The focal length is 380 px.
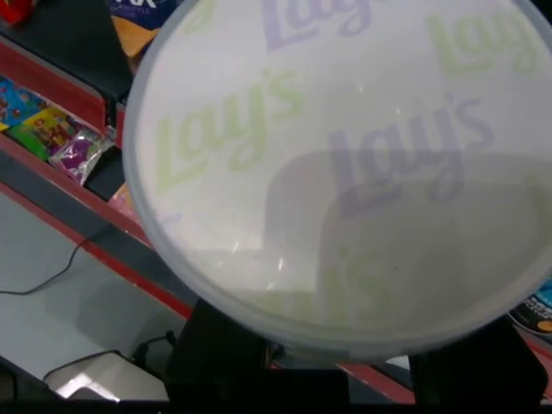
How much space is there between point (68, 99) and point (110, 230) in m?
0.855

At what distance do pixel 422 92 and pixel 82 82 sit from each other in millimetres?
434

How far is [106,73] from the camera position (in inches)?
16.92

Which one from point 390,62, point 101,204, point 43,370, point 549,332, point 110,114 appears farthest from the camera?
point 43,370

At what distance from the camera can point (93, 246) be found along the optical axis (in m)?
1.219

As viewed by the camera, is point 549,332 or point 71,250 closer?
point 549,332

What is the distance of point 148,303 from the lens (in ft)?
4.019

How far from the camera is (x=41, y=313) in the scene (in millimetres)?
1224

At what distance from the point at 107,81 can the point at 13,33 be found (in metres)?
0.132

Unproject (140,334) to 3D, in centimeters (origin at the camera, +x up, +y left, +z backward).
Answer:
(-38.7, 40.6, -119.1)

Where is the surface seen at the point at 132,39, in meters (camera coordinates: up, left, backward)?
(0.135, 0.115, -0.318)

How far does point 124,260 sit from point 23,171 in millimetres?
476

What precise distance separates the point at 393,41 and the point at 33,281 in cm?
144.6

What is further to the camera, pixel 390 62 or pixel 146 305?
pixel 146 305

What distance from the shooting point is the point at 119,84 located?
16.61 inches

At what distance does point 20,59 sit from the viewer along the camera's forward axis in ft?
1.454

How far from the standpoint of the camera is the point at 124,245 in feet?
3.927

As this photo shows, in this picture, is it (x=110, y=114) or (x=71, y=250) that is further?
(x=71, y=250)

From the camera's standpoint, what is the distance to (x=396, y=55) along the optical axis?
0.073 metres

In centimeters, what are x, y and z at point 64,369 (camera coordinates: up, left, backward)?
(-39.6, 50.9, -96.6)

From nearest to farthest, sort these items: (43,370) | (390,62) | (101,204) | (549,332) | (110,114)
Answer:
(390,62), (549,332), (110,114), (101,204), (43,370)

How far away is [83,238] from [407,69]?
1.303m

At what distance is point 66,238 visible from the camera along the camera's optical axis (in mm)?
1311
